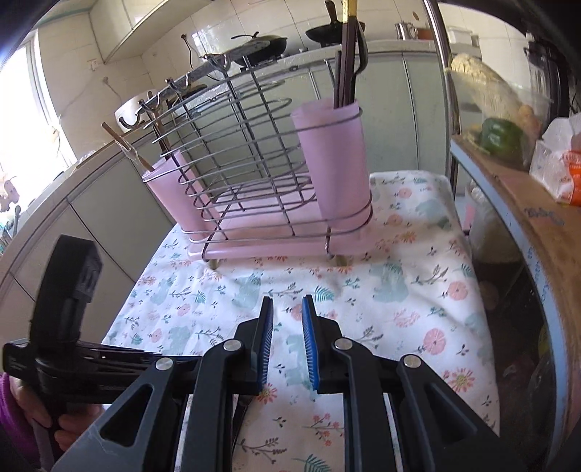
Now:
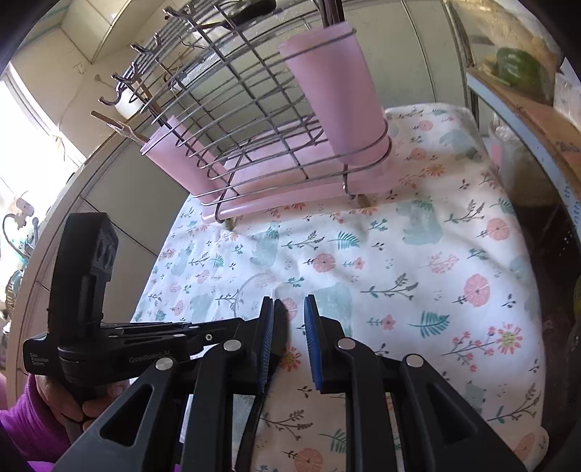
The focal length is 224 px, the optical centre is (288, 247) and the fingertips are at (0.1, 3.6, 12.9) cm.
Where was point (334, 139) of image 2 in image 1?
[324, 204]
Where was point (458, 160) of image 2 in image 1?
[429, 228]
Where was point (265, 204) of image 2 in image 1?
[250, 252]
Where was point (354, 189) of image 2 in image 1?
[334, 250]
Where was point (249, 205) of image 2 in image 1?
[235, 250]
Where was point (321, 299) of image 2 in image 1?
[296, 343]
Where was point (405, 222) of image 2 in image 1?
[375, 282]
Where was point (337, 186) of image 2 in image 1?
[319, 246]
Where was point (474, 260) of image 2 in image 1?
[434, 317]
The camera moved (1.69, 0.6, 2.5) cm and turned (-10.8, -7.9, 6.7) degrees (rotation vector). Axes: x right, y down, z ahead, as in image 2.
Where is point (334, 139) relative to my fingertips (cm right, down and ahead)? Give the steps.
Same point in image 1: (324, 204)
Lens distortion: too large to triangulate
Estimated depth ≈ 17.2 cm
Right of the camera ≈ 3.9 cm
Down from the camera ≈ -9.2 cm
Offset = (right, down, depth) - fingertips = (3.9, -9.2, 17.2) - (0.1, 3.6, 12.9) = (3.8, -12.8, 4.3) cm
Between the fingers? no
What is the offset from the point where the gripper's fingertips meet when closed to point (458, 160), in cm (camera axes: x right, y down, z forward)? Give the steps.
Same point in image 1: (429, 228)
Lens distortion: too large to triangulate
Estimated depth ≈ 16.6 cm
Right of the camera ≈ 17.1 cm
Down from the camera ≈ -8.8 cm
Offset = (right, down, depth) - fingertips = (17.1, -8.8, 16.6) - (0.1, 3.6, 12.9) = (17.0, -12.4, 3.7) cm
Between the fingers? no
